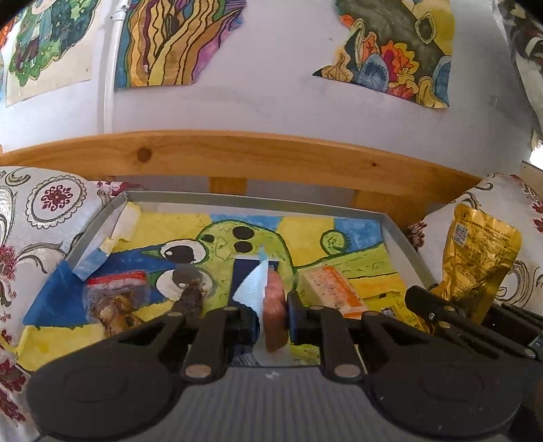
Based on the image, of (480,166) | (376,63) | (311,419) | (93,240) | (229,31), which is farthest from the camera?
(480,166)

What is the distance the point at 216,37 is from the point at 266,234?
0.912 ft

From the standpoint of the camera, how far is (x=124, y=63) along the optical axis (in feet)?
0.893

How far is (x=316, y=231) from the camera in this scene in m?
0.304

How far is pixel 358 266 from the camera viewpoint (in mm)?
269

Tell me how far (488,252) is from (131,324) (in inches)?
9.33

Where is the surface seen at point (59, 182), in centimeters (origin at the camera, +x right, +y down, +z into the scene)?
(-23.9, -4.8, 21.0)

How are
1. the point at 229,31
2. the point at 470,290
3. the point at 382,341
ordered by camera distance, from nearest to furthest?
the point at 382,341, the point at 470,290, the point at 229,31

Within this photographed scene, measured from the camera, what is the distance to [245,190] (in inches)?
12.00

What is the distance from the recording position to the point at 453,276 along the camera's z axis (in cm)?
13.3

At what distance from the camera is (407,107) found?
1.073 feet

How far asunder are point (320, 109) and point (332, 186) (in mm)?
117

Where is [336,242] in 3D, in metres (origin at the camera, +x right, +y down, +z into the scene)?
(0.078, 0.026, 0.295)

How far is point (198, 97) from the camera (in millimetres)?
311

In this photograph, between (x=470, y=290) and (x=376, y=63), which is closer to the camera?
(x=470, y=290)

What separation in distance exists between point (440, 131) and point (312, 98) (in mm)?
230

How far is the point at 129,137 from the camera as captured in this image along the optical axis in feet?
0.868

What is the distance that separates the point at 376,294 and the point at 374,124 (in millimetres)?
248

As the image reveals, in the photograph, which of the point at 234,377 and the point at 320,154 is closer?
the point at 234,377

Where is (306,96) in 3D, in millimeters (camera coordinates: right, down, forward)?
(48, -174, 320)

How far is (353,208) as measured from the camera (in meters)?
0.316

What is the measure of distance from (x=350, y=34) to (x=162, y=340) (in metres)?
0.403

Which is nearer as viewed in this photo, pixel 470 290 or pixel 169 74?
pixel 470 290
